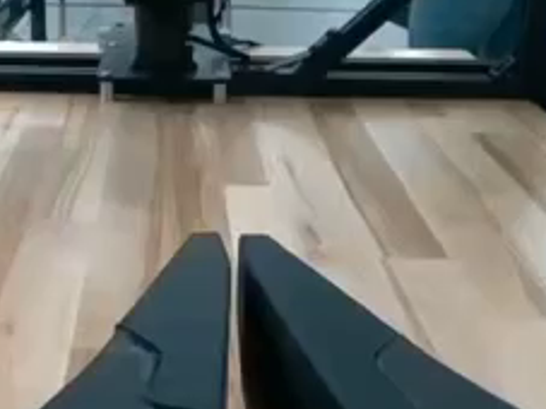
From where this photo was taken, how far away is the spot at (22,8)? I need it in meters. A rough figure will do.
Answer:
2.71 m, roughly.
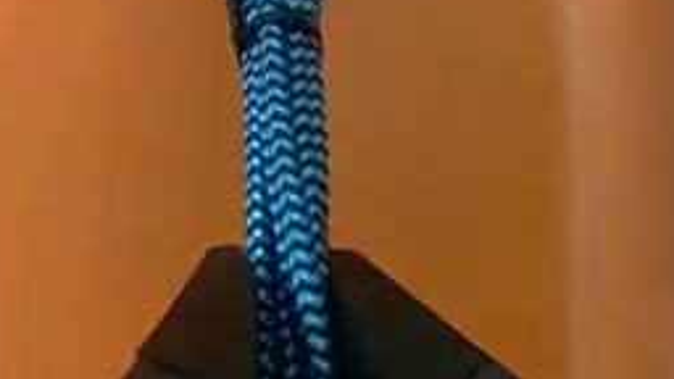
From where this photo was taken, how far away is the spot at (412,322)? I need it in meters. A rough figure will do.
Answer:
0.09 m, roughly.
